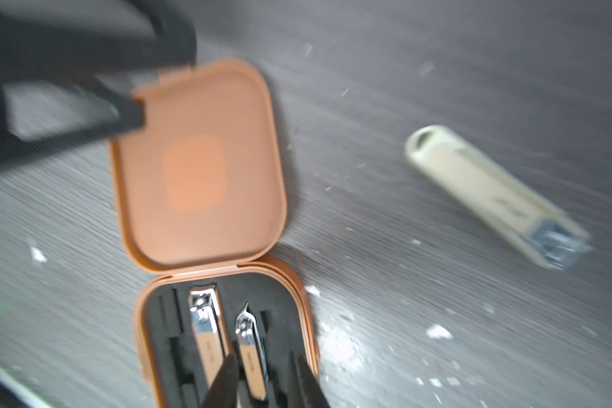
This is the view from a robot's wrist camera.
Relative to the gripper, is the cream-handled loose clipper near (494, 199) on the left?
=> no
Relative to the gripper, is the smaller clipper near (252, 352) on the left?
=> yes
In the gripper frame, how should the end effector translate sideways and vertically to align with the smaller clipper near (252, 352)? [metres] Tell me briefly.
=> It's 0.013 metres to the left and 0.042 metres down.
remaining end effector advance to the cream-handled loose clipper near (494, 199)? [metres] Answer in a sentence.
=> Looking down the gripper's axis, the fingertips are behind the cream-handled loose clipper near (494, 199) by 0.048 metres.
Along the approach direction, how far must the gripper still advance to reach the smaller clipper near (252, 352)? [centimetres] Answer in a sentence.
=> The forward offset of the smaller clipper near (252, 352) from the gripper's fingertips along the tool axis is 3.7 centimetres.
